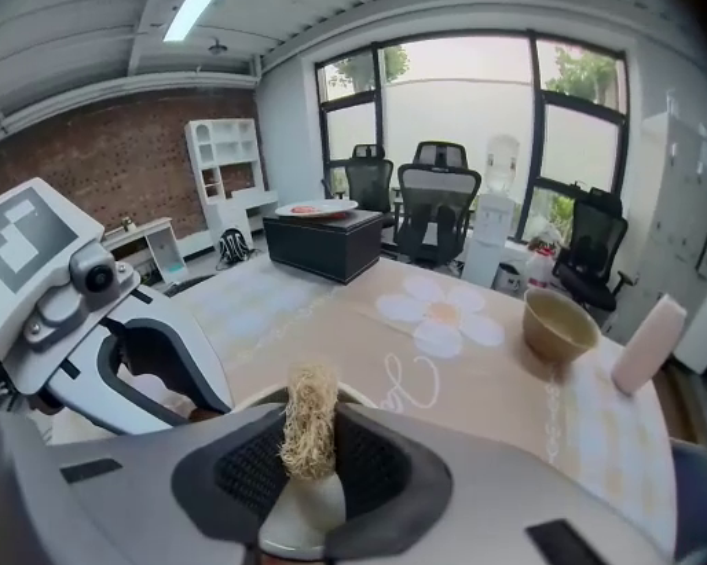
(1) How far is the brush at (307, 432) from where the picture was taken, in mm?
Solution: The depth is 79 millimetres.
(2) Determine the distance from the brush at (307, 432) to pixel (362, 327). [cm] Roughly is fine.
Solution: roughly 18 centimetres
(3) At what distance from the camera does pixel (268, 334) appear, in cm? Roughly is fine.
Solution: I'd estimate 24 centimetres.
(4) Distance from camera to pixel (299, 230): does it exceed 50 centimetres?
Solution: no
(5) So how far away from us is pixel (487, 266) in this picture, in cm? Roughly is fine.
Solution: It's about 181 centimetres away.
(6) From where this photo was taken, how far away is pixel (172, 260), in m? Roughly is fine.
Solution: Close to 2.03 metres.
